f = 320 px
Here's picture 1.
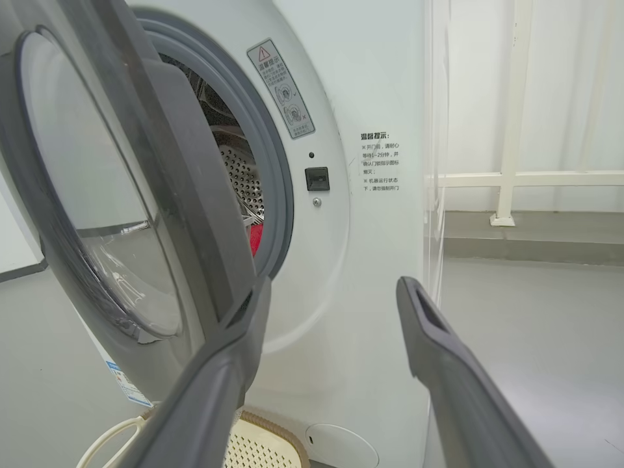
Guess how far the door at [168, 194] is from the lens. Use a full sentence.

By my estimate, the door at [168, 194] is 14.0 centimeters from the camera.

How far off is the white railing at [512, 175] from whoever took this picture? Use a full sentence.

The z-distance from the camera to the white railing at [512, 175] is 92.9 centimeters.

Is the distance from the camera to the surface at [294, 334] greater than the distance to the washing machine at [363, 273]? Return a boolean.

true

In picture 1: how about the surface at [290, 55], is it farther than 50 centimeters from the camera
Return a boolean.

false

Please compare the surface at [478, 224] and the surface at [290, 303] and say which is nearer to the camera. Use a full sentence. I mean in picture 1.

The surface at [478, 224] and the surface at [290, 303] differ in depth, and the closer of them is the surface at [290, 303].

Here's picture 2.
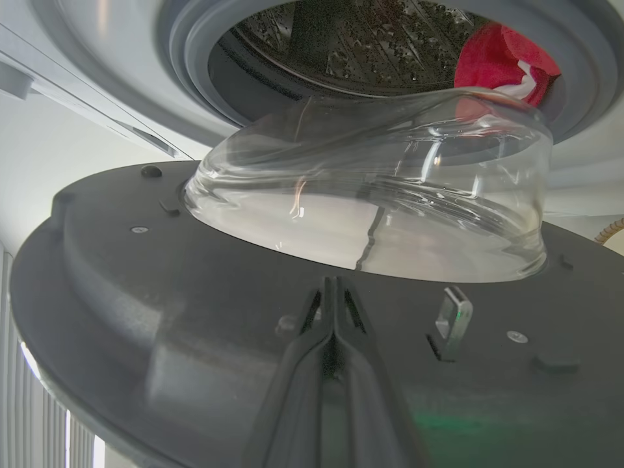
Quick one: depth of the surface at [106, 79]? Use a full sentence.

The image puts the surface at [106, 79] at a depth of 25.1 centimeters.

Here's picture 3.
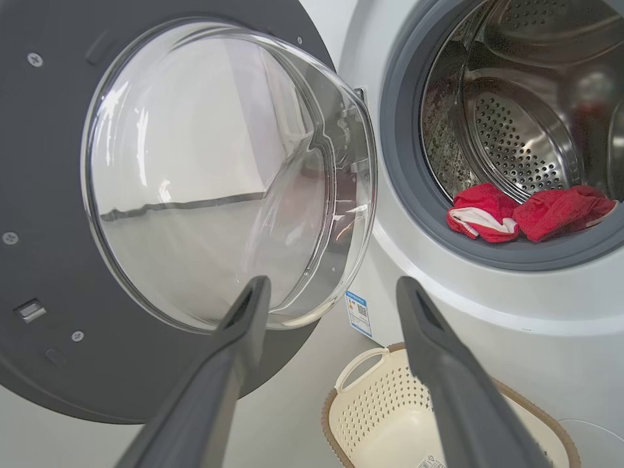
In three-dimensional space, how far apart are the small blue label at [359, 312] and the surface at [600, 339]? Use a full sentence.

The vector from the small blue label at [359, 312] to the surface at [600, 339] has a length of 42.8 centimeters.

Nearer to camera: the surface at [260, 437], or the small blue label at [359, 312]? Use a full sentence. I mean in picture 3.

Looking at the surface at [260, 437] and the small blue label at [359, 312], what sits nearer the lens is the surface at [260, 437].

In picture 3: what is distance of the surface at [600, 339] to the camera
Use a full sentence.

The estimated depth of the surface at [600, 339] from the camera is 31.6 centimeters.

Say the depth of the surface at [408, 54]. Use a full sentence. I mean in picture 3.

Along the camera's viewing axis, the surface at [408, 54] is 38.0 centimeters out.

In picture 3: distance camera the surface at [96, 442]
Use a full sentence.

The surface at [96, 442] is at a depth of 57.8 centimeters.

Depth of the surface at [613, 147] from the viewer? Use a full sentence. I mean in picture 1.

The surface at [613, 147] lies at roughly 86.4 centimeters from the camera.

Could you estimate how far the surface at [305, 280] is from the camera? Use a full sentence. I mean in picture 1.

The distance from the camera to the surface at [305, 280] is 35.1 centimeters.

